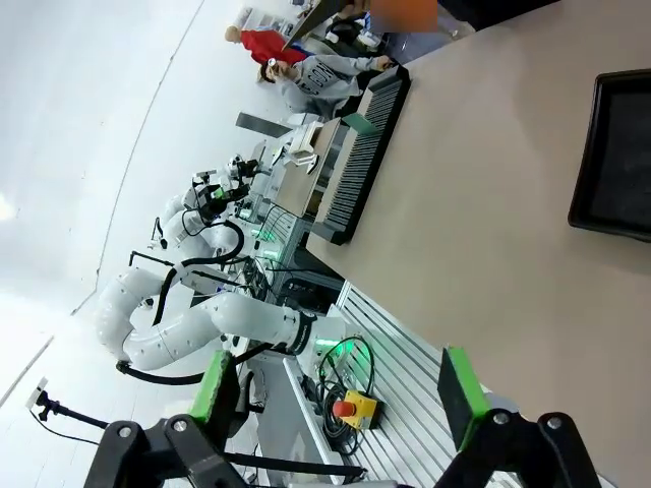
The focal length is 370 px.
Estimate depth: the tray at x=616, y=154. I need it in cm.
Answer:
28.7 cm
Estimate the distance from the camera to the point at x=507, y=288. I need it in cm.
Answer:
41.1 cm
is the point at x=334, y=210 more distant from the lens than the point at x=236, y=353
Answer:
no
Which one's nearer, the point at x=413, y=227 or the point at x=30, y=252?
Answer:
the point at x=413, y=227
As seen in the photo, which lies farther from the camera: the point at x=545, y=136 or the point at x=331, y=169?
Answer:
the point at x=331, y=169
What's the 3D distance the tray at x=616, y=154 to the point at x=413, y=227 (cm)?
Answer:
39.8 cm
